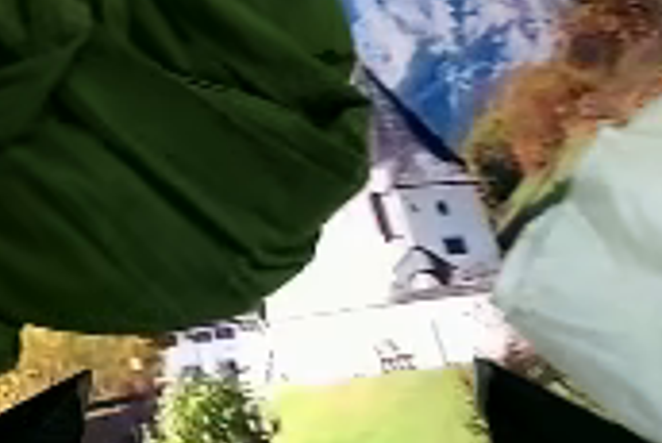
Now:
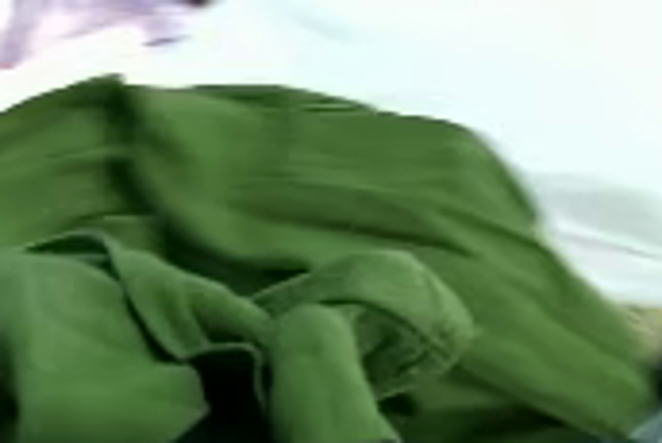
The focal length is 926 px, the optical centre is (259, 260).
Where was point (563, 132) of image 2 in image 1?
out of view
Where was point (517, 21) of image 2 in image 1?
out of view
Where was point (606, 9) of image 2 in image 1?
out of view
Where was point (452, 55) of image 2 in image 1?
out of view
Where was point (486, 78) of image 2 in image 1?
out of view
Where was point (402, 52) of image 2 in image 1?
out of view
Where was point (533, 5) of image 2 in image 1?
out of view
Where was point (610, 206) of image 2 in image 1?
out of view
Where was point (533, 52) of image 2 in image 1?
out of view
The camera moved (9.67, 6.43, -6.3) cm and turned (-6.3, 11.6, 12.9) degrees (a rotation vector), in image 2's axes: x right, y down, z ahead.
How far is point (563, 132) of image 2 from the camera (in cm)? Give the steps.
In image 1: out of view, so can't triangulate
Depth ≈ 66.4 cm
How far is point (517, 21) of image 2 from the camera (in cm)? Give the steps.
In image 1: out of view, so can't triangulate
Depth ≈ 69.3 cm
